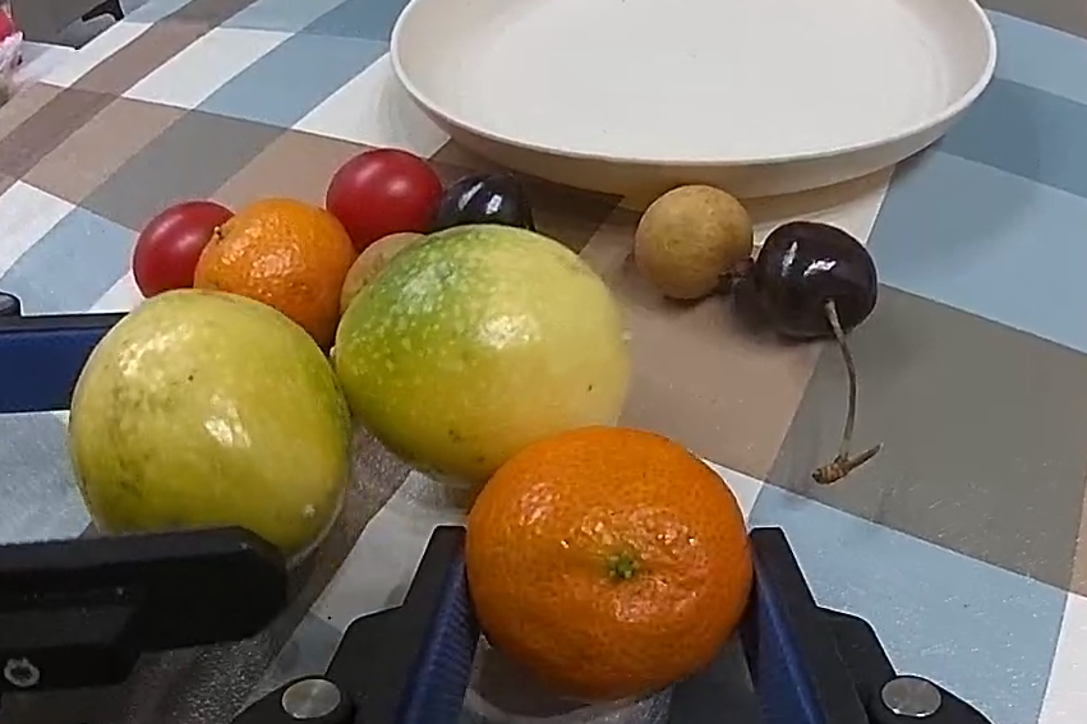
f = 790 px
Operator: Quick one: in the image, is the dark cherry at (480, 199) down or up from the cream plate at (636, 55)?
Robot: down
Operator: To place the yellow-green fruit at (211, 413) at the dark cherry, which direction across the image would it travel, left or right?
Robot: right
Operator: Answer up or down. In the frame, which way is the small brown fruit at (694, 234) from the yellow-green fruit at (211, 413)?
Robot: up
